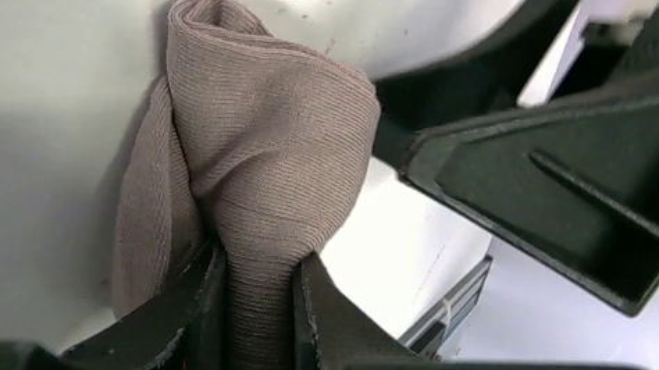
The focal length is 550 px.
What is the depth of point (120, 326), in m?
0.086
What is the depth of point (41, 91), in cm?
10.8
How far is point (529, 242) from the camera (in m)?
0.151
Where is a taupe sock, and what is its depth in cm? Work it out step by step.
Position in the image: (253, 145)
Opposite edges: (130, 166), (341, 223)
Size in pixels = √((341 − 130)² + (223 − 166)²) = 219 px
Actual size ≈ 5.3 cm
Distance from the camera = focal length × actual size / size in pixels = 550 × 5.3 / 219 = 13.3 cm
